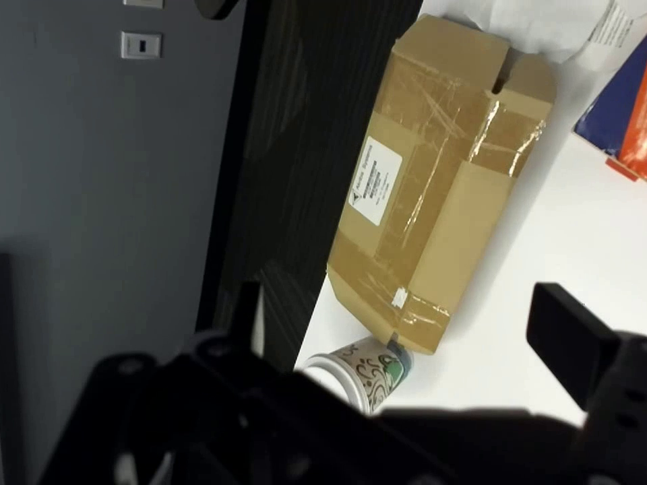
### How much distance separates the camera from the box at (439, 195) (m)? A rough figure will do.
The camera is 0.42 m from the box at (439, 195).

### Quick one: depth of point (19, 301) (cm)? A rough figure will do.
The camera is 147 cm from point (19, 301).

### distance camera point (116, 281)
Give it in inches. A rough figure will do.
Somewhere near 67 in.

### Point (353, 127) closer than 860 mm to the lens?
no

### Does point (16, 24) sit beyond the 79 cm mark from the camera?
yes

